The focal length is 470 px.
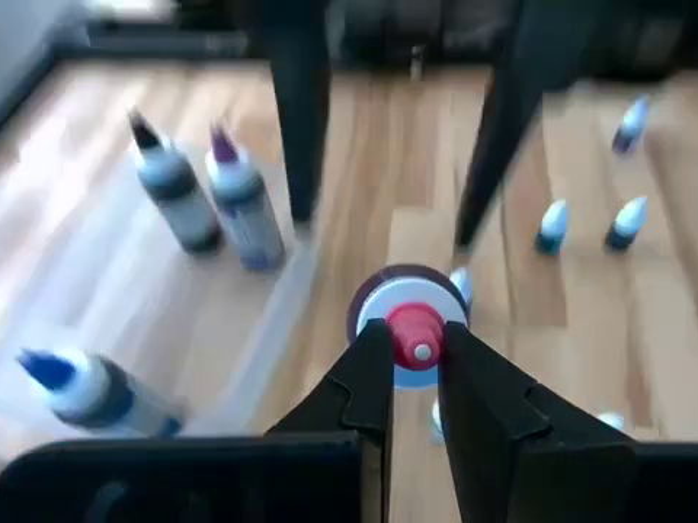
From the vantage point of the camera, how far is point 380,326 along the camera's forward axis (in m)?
0.10

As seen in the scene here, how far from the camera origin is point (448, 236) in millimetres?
383

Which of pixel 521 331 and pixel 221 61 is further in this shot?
pixel 221 61

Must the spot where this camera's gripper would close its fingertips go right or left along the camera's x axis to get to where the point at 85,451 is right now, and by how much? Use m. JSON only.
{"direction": "left", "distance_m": 0.038}

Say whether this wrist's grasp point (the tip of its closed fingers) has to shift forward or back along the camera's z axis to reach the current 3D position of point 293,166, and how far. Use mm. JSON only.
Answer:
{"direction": "forward", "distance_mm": 41}

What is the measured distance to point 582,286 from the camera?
341 mm

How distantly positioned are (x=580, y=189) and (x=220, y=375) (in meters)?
0.33

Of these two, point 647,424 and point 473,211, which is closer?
point 473,211

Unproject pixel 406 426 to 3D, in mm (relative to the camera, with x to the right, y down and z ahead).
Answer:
(37, 105, 297)

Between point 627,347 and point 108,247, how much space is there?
416mm

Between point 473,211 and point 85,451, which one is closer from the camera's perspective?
point 85,451

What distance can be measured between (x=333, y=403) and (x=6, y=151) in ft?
1.89

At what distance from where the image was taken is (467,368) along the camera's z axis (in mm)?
82

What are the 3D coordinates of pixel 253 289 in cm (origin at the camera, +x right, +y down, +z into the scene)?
(-7.3, 2.2, 37.3)

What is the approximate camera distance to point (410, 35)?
0.50m

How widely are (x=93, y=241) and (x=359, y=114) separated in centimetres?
27.6

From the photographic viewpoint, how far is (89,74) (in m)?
0.58

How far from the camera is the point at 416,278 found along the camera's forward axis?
11.7 centimetres

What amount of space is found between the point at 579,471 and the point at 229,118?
1.677 feet

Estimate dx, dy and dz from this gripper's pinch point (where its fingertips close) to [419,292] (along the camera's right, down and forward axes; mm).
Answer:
(-1, -13, 6)

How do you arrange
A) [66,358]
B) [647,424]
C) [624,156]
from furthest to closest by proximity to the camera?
[624,156], [647,424], [66,358]

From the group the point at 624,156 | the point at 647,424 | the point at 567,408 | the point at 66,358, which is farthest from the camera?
the point at 624,156

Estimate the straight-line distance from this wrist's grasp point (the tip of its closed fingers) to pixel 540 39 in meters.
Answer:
0.10

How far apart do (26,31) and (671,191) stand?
74.7 cm

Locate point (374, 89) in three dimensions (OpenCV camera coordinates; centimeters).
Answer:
(2.9, -18.7, 51.3)

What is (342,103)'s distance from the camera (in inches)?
19.76

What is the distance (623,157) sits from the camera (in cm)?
41.5
